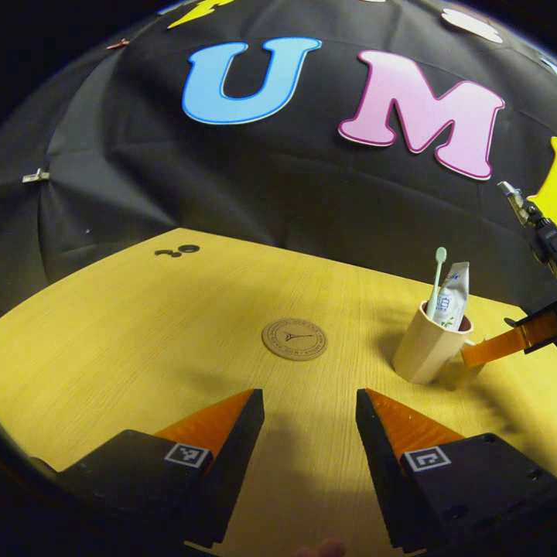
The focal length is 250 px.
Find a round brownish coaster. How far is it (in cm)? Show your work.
Position in the image: (293, 337)
Endpoints: (262, 339), (326, 339)
Apparent size = 326 − 262 = 64 px
Actual size ≈ 8.6 cm
Depth = focal length × actual size / apparent size = 250 × 8.6 / 64 = 33.6 cm
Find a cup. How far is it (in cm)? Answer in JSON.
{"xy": [430, 345], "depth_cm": 24.3}
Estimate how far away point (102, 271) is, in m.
0.356
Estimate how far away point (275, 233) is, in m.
0.618
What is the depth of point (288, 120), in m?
0.415
